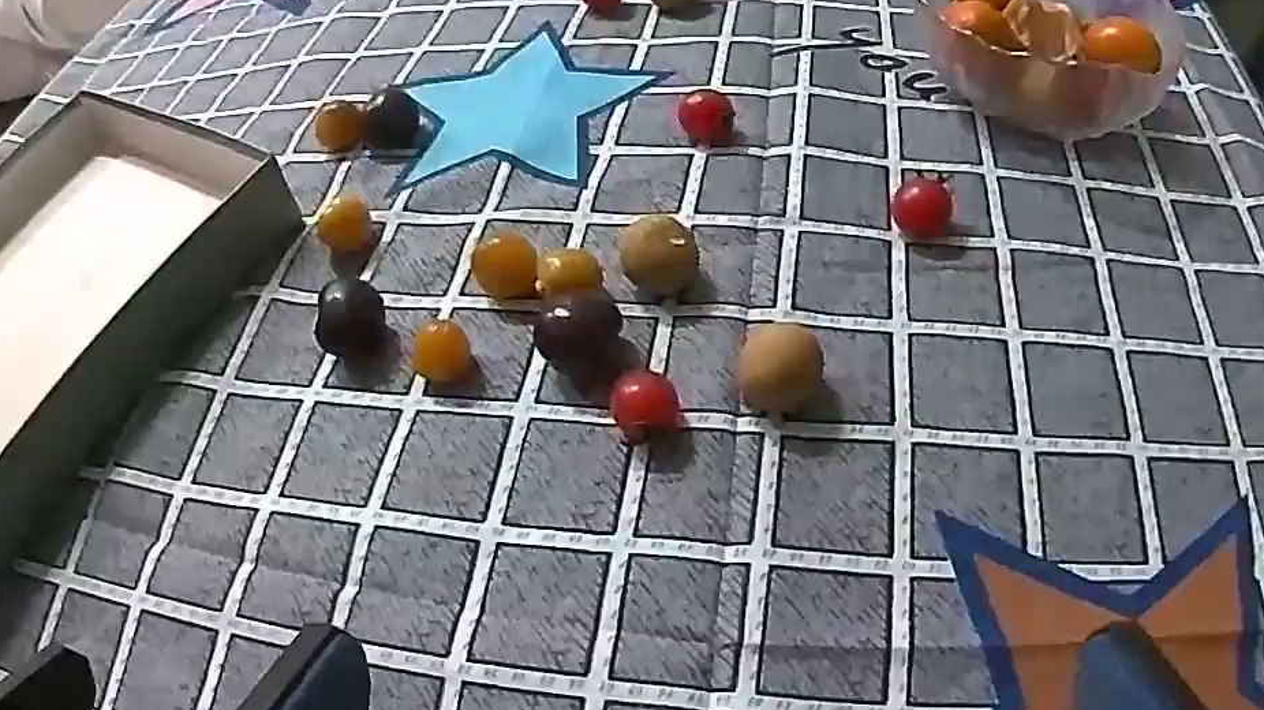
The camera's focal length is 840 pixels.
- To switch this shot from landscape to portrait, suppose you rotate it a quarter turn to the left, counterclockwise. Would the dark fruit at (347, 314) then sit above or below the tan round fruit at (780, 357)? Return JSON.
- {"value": "below"}
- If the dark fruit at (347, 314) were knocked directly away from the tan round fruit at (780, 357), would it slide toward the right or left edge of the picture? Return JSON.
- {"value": "left"}
